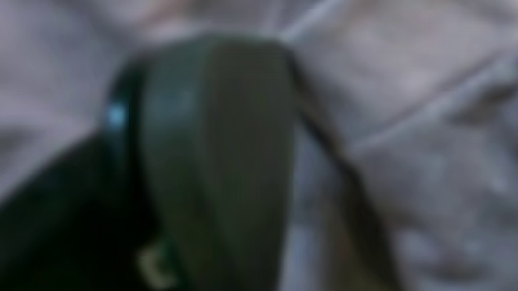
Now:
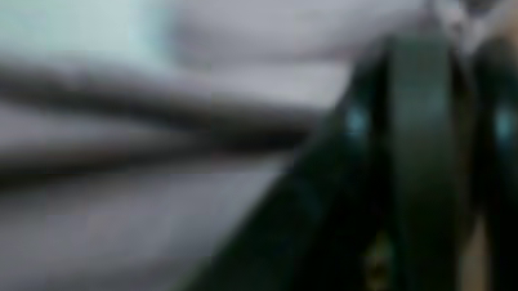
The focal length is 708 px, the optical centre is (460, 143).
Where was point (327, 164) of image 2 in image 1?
on the gripper
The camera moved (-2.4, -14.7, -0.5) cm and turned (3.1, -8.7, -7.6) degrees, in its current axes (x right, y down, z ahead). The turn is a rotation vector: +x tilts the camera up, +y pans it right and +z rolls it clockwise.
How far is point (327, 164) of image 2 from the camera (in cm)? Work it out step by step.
In image 1: it moves with the camera, so can't triangulate
Depth by eye: about 9.1 cm
